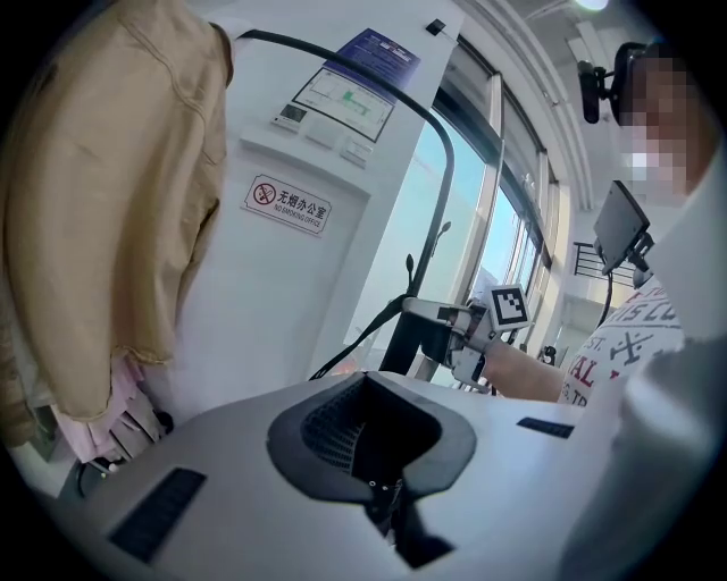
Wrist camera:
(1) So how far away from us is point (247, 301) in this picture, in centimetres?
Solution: Roughly 46.4 centimetres.
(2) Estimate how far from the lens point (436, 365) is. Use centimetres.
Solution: 136.0 centimetres.
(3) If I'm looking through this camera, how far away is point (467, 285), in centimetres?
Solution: Maybe 125.1 centimetres.
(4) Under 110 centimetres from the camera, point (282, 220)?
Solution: yep
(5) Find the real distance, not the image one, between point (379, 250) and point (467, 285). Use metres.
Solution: Somewhere around 0.807 metres.
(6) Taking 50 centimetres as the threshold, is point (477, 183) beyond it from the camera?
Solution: yep
